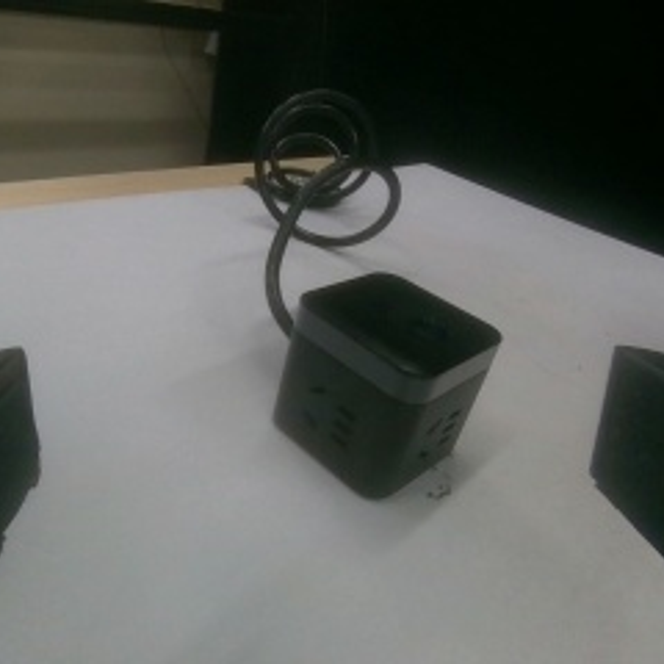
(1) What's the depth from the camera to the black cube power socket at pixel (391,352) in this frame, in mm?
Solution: about 196 millimetres
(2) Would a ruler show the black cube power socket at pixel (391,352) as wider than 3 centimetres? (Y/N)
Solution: Y
